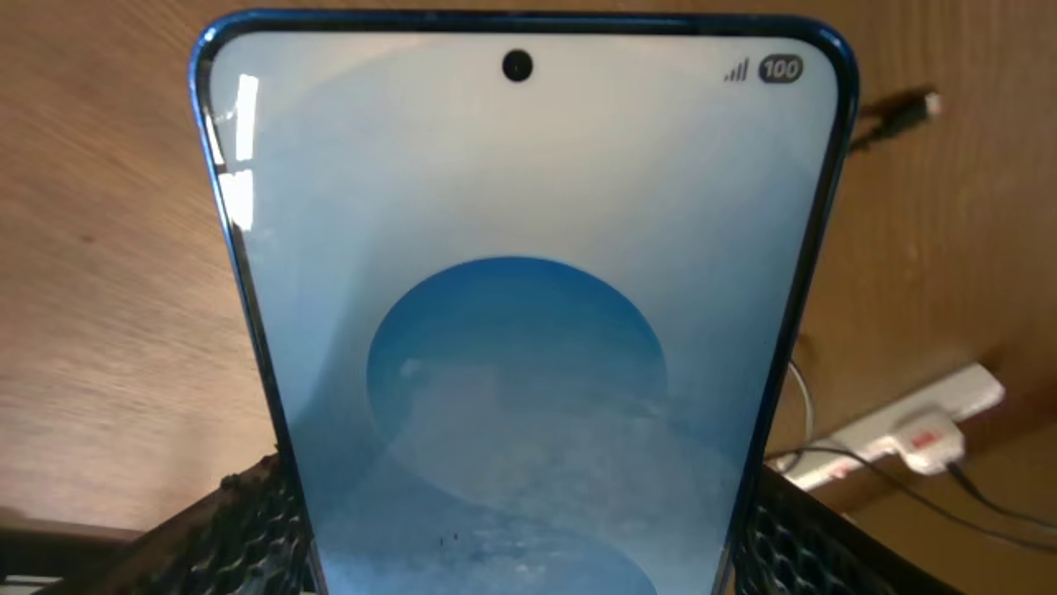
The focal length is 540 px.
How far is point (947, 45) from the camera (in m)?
0.217
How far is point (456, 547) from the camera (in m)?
0.097
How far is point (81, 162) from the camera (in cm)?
16.3
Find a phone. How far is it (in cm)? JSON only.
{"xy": [522, 189], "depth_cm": 6.8}
